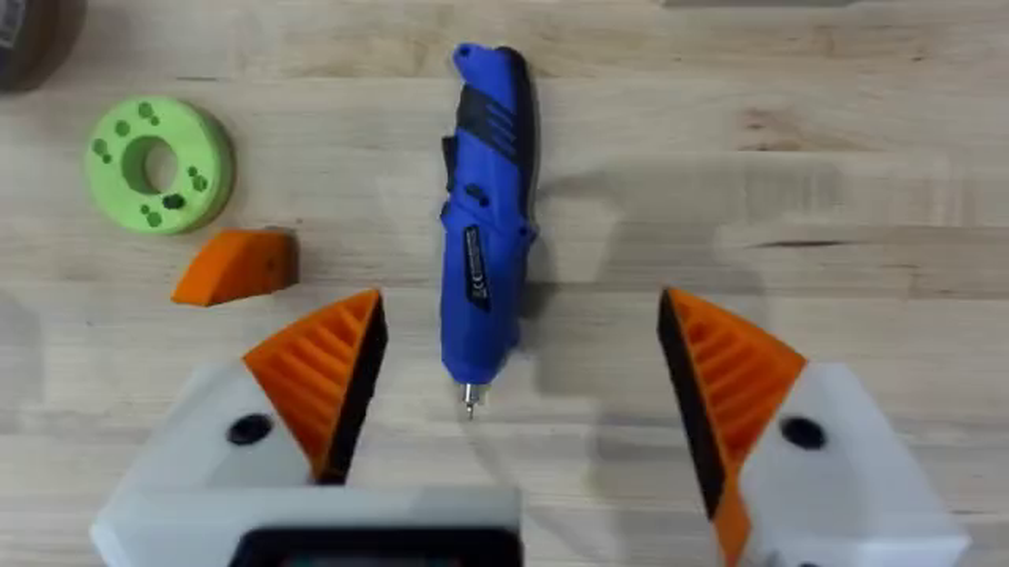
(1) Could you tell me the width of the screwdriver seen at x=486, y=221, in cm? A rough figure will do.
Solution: around 6 centimeters
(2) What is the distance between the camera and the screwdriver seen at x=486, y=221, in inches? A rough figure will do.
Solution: around 13 inches
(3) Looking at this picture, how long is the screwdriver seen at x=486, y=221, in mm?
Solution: around 199 millimeters
